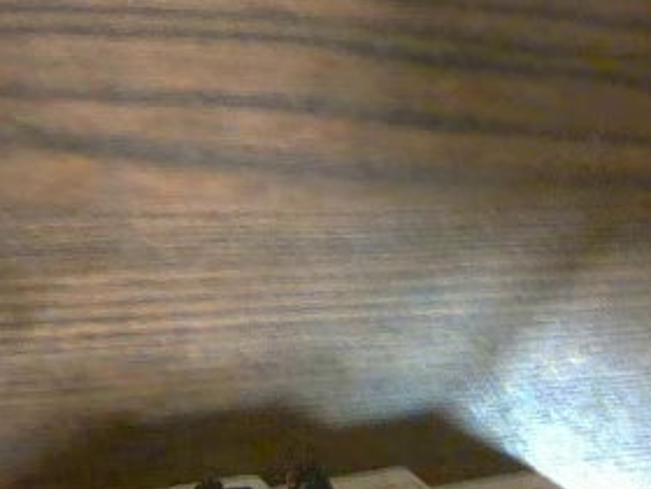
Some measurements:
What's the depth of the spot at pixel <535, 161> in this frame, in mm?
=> 152 mm
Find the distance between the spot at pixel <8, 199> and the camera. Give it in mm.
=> 116 mm
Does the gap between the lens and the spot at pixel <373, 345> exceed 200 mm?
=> no
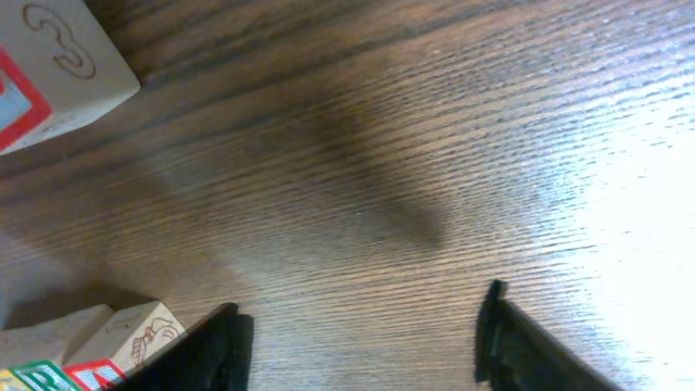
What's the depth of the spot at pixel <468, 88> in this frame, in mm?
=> 92 mm
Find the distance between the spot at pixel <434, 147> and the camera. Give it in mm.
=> 101 mm
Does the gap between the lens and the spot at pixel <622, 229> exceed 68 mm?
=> yes
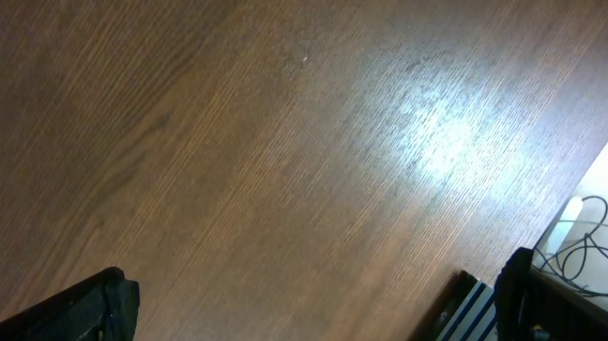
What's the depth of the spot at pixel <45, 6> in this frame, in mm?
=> 231 mm
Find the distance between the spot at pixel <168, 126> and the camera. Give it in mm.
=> 266 mm
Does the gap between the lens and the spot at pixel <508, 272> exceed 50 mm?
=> yes
